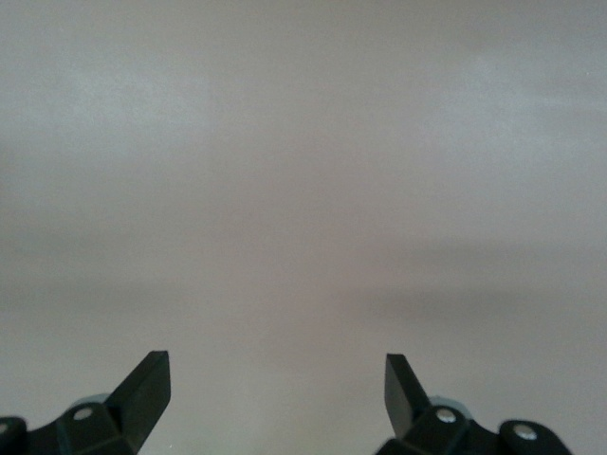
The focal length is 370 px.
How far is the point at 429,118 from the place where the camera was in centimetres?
50.0

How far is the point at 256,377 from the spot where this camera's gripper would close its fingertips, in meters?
0.436

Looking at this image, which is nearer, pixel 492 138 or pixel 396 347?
pixel 492 138

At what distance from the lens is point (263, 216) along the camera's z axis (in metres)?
0.520

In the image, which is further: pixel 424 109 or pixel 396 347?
pixel 396 347

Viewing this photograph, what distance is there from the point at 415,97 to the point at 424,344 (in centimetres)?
36.0

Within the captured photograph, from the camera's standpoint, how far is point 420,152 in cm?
50.8

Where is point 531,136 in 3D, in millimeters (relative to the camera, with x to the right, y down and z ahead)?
(314, -128, 506)

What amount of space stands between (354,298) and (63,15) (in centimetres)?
54.7

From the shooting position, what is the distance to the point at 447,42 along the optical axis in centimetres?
48.4

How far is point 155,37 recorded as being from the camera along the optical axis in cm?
48.0

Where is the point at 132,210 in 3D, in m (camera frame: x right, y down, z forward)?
(-0.245, -0.026, 0.517)

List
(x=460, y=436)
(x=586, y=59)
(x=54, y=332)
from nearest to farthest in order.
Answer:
(x=460, y=436)
(x=586, y=59)
(x=54, y=332)

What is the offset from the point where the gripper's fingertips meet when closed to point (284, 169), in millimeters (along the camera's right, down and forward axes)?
(-19, -143, 346)

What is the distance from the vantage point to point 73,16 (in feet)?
1.559

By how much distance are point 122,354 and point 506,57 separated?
2.275ft

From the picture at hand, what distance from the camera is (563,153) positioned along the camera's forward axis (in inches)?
20.05

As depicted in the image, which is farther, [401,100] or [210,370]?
[210,370]

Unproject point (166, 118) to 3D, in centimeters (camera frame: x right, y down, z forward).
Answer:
(-19.0, -15.0, 49.7)

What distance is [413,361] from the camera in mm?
558

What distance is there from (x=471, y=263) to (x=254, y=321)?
331 millimetres

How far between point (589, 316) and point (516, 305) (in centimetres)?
11.2

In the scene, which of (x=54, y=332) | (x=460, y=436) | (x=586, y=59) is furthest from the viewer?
(x=54, y=332)

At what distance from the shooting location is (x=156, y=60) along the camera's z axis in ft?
1.590

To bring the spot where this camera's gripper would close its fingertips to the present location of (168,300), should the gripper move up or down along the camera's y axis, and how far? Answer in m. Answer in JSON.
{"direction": "down", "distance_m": 0.045}

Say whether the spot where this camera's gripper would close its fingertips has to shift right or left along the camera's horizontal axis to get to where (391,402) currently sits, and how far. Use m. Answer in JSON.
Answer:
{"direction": "right", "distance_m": 0.043}

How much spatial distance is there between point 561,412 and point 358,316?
362mm
